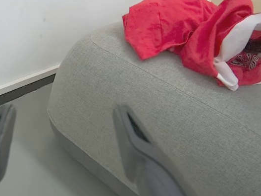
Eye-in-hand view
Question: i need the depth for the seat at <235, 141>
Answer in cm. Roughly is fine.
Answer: 41 cm

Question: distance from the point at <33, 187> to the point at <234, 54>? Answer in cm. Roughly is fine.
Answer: 47 cm

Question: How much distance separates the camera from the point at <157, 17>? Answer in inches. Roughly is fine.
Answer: 18 in

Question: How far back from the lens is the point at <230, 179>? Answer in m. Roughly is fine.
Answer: 0.41 m

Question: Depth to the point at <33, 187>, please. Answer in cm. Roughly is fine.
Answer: 51 cm

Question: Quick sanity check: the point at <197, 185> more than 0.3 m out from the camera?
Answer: yes

